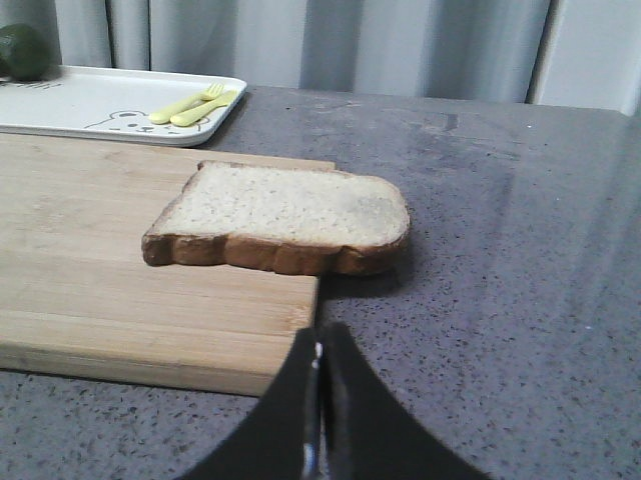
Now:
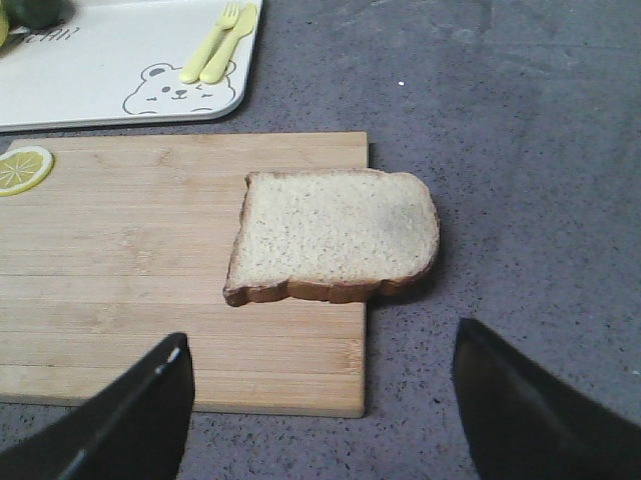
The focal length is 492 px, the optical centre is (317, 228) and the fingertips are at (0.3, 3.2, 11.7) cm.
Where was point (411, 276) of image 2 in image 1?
[376, 246]
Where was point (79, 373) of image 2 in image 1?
out of view
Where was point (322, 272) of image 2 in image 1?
[270, 233]
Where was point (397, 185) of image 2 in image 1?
[365, 184]
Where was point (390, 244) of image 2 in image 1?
[353, 221]
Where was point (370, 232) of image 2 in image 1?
[331, 211]
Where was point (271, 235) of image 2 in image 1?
[216, 202]
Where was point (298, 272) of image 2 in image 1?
[242, 230]
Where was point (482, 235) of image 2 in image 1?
[455, 252]
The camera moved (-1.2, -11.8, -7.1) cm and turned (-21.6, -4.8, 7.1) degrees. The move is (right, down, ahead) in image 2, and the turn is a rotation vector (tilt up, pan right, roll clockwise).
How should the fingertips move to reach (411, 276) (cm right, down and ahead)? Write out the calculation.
Match in image 1: (376, 246)
Lens distortion: small
With the camera's turn undone = (376, 246) rotated by (21.6, 4.8, -7.1) degrees = (414, 42)
Shift in y = 42 - 276 = -234 px
Pixels from centre = 42 - 228 = -186 px
Depth = (focal length × move down - pixels from centre × move ahead) / shift = (492 × (-11.8) - (-186) × (-7.1)) / (-234) = (-5805.6 - 1320.6) / (-234) = -7126.2 / (-234) = 30.5 cm
Right of the camera = (x - centre x) × depth / focal length = (411 - 317) × 30.5 / 492 = 5.8 cm
Down from the camera = (y - centre y) × depth / focal length = (276 - 228) × 30.5 / 492 = 3.0 cm
From the fingertips = (right, down, depth) - fingertips = (5.8, 3.0, 30.5) - (0.3, 3.2, 11.7) = (5.5, -0.2, 18.8) cm
Between the fingers? no
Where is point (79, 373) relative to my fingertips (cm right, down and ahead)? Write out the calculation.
Match in image 1: out of view, so can't triangulate
Depth ≈ 30.0 cm
Right of the camera ≈ -14.3 cm
Down from the camera ≈ 8.8 cm
From the fingertips = (right, down, depth) - fingertips = (-14.3, 8.8, 30.0) - (0.3, 3.2, 11.7) = (-14.6, 5.6, 18.3) cm
Between the fingers? no
